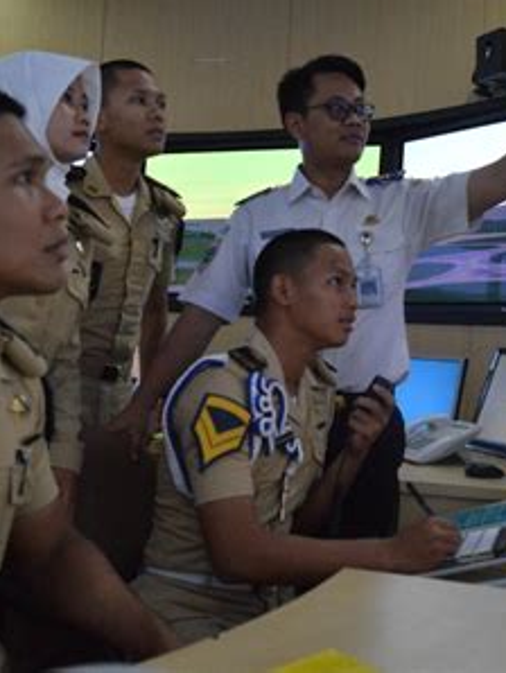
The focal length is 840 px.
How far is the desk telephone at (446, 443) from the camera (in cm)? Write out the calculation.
Opposite edges: (406, 432), (478, 432)
Actual size parallel to the image plane ≈ 19.8 cm
Apparent size = 478 - 406 = 72 px
Depth = focal length * actual size / apparent size = 840 * 19.8 / 72 = 231.0 cm
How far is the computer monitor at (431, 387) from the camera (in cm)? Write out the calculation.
Opposite edges: (395, 392), (462, 392)
Actual size parallel to the image plane ≈ 22.9 cm
Apparent size = 462 - 395 = 67 px
Depth = focal length * actual size / apparent size = 840 * 22.9 / 67 = 287.1 cm
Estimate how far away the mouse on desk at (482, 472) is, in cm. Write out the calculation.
Opposite edges: (464, 469), (504, 472)
Actual size parallel to the image plane ≈ 9.5 cm
Apparent size = sqrt((504 - 464)^2 + (472 - 469)^2) = 40 px
Depth = focal length * actual size / apparent size = 840 * 9.5 / 40 = 199.5 cm
